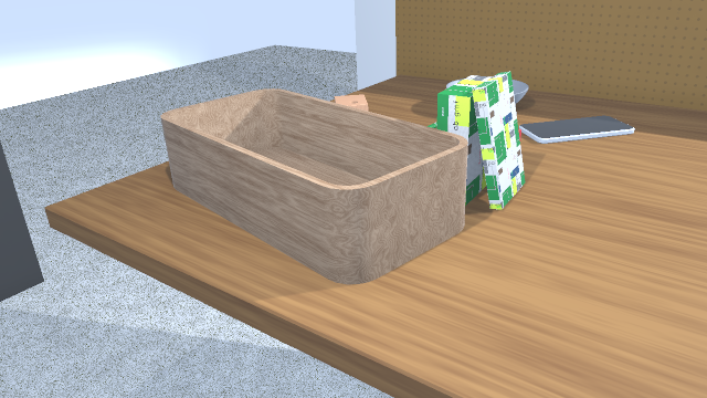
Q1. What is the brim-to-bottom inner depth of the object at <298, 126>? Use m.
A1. 0.085 metres.

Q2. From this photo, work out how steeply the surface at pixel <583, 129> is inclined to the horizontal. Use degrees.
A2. 2 deg.

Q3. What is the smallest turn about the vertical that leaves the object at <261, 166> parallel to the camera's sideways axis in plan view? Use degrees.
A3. 47 deg.

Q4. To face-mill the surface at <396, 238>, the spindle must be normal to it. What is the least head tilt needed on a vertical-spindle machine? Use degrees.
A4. 90 deg.

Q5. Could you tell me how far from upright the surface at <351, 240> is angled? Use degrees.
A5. 0 deg.

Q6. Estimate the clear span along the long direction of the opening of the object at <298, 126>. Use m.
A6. 0.347 metres.

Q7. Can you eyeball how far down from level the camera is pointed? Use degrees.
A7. 25 deg.

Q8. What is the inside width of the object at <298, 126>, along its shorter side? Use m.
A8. 0.165 metres.

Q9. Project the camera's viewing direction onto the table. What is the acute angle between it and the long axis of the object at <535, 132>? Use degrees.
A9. 80 deg.

